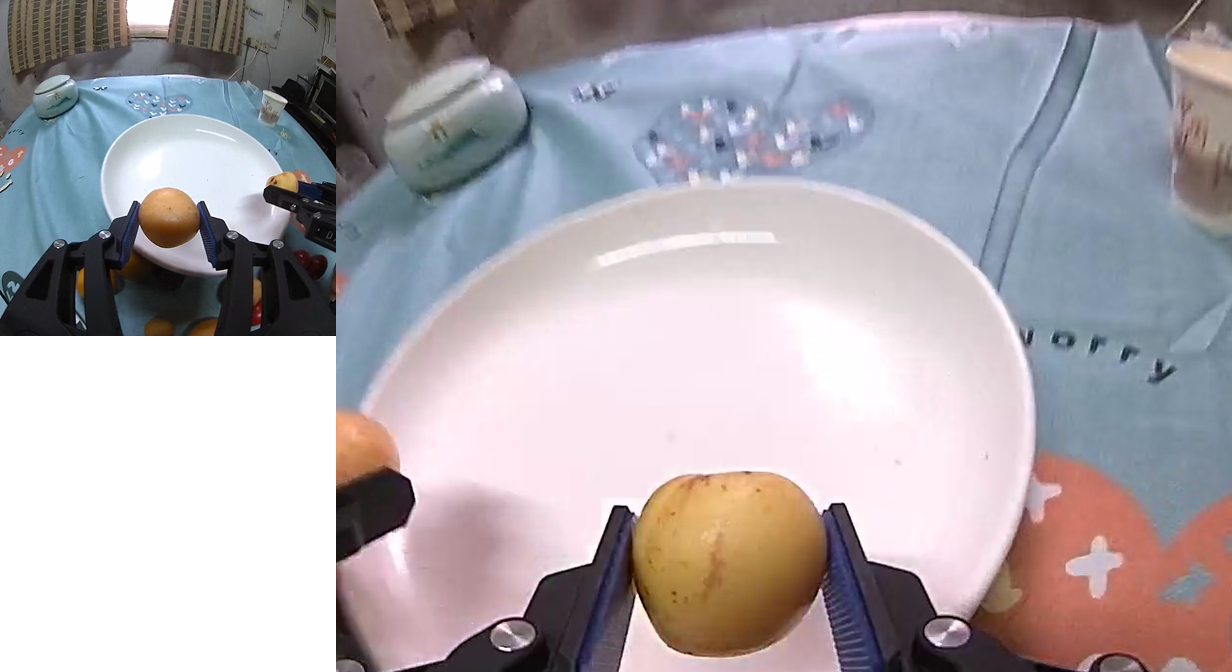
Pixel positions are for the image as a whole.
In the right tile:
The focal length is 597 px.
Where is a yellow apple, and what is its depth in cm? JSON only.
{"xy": [729, 563], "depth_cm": 9.5}
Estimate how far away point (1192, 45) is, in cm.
20.2
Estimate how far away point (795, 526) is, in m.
0.100
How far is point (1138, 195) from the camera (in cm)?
24.8
